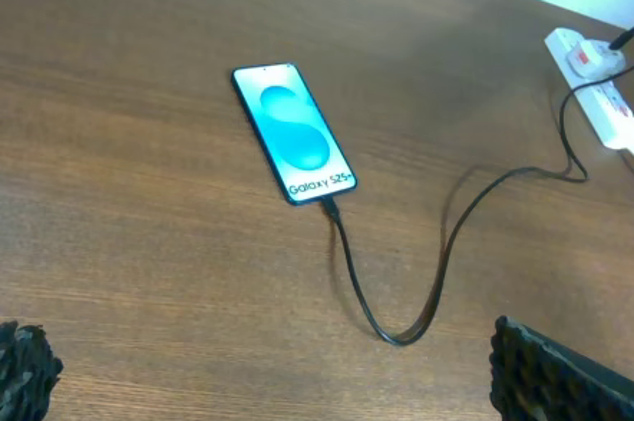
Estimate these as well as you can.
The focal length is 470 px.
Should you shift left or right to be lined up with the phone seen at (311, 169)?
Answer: right
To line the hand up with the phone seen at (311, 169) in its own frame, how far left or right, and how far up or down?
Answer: 1.3 inches right and 4.2 inches down
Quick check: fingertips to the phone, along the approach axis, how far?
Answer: ~12.9 inches
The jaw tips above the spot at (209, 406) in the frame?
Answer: yes
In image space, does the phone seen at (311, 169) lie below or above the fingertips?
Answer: above
